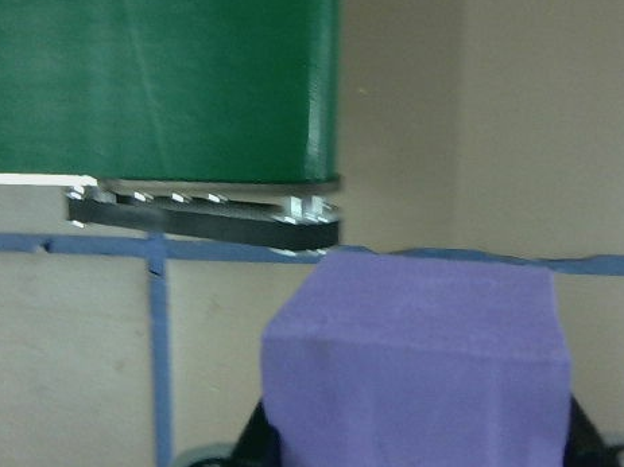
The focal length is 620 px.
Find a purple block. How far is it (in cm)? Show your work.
Location: (415, 372)
Edge pixels: (263, 375), (569, 375)
Span in the image = 569 − 263 = 306 px
Real span ≈ 5.9 cm
Depth = focal length × real span / span in the image = 620 × 5.9 / 306 = 12.0 cm
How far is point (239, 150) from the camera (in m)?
0.222
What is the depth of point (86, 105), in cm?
22.5
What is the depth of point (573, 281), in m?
0.292
